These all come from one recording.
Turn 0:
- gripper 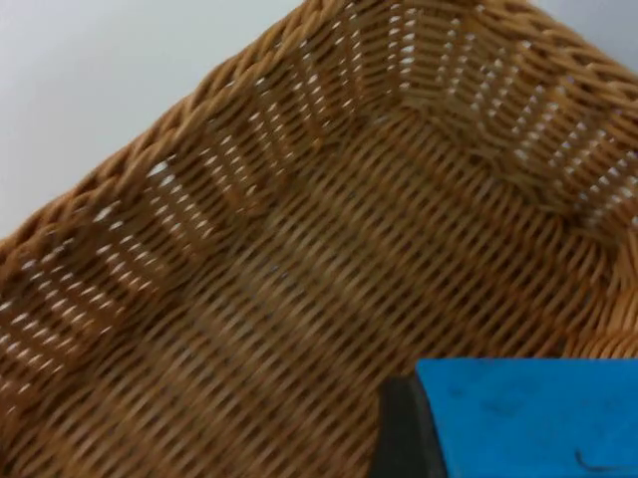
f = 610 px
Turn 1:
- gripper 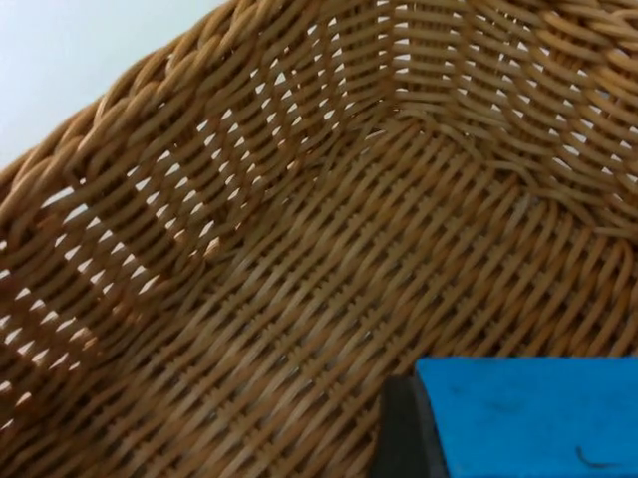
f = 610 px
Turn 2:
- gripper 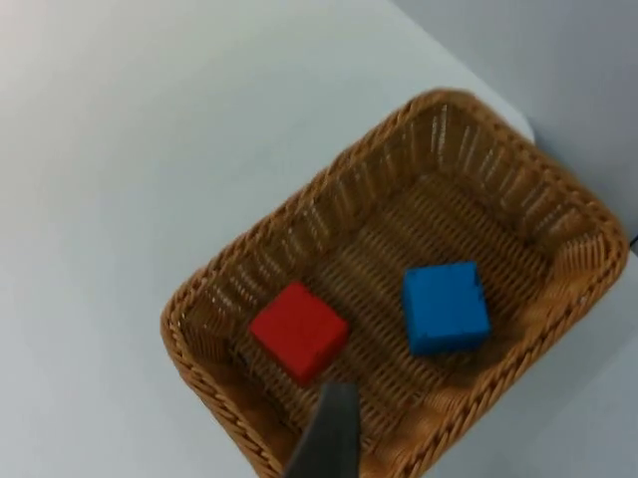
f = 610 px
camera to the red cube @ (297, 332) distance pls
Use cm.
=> 40.8 cm
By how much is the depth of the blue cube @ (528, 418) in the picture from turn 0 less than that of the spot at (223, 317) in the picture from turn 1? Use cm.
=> 8.6 cm
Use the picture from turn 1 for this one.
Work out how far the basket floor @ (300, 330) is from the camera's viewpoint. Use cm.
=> 18.7 cm
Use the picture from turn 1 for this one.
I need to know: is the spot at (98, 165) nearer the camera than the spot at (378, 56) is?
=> Yes
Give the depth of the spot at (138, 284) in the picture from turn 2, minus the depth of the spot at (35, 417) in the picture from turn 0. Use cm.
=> 25.9 cm
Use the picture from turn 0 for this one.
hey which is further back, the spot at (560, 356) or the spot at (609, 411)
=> The spot at (560, 356)
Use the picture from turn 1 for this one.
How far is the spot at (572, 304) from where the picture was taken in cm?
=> 18.8 cm
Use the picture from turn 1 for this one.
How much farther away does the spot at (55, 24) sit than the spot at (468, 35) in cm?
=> 7.3 cm
